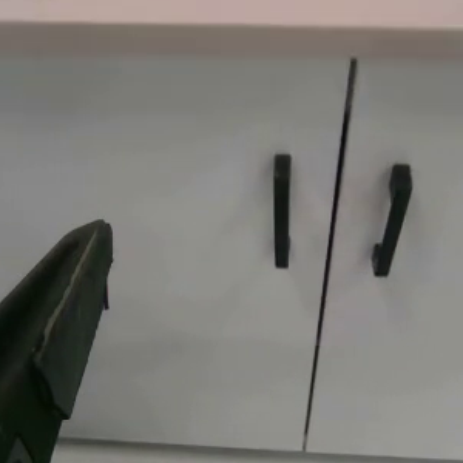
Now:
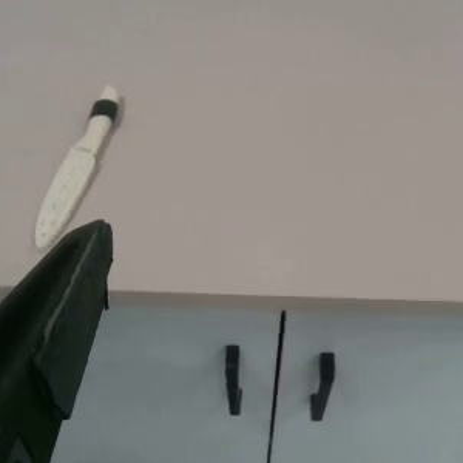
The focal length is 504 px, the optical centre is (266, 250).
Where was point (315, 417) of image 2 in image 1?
[379, 273]
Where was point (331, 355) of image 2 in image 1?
[405, 168]
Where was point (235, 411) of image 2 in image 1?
[282, 263]
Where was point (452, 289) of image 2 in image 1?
out of view
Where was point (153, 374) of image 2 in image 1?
[185, 201]
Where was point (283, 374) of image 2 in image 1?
[342, 206]
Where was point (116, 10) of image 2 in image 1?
out of view
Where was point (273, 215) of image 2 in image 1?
out of view
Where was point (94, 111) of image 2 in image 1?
out of view
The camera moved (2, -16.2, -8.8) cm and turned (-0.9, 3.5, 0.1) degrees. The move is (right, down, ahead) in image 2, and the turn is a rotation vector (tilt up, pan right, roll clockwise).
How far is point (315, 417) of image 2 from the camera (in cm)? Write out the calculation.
In image 1: (379, 273)
Lens distortion: small
With the camera's turn undone = (379, 273) rotated by (0.9, -3.5, -0.1) degrees = (347, 265)
Parallax in y = 265 - 417 = -152 px
Pixels from centre = 265 - 250 = 15 px
Depth = (focal length * move down - pixels from centre * move ahead) / parallax = (504 * (-16.2) - 15 * (-8.8)) / (-152) = (-8164.8 - (-132)) / (-152) = -8032.8 / (-152) = 52.8 cm
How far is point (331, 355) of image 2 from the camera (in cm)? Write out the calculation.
In image 1: (405, 168)
Lens distortion: small
With the camera's turn undone = (405, 168) rotated by (0.9, -3.5, -0.1) degrees = (373, 161)
Parallax in y = 161 - 355 = -194 px
Pixels from centre = 161 - 250 = -89 px
Depth = (focal length * move down - pixels from centre * move ahead) / parallax = (504 * (-16.2) - (-89) * (-8.8)) / (-194) = (-8164.8 - 783.2) / (-194) = -8948 / (-194) = 46.1 cm
